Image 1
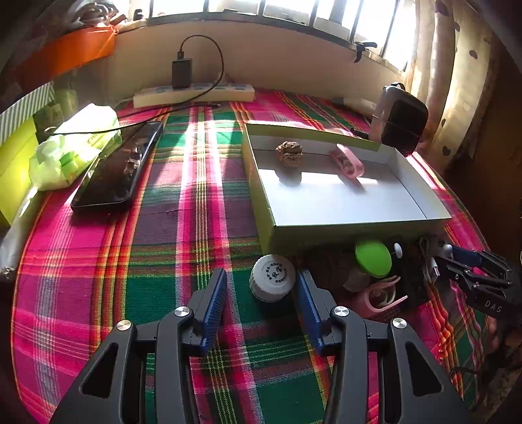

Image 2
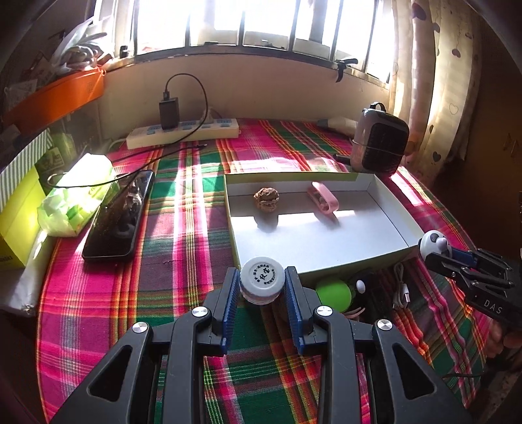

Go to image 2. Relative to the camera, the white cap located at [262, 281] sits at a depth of 11.1cm.
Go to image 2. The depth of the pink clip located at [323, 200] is 26.0cm.
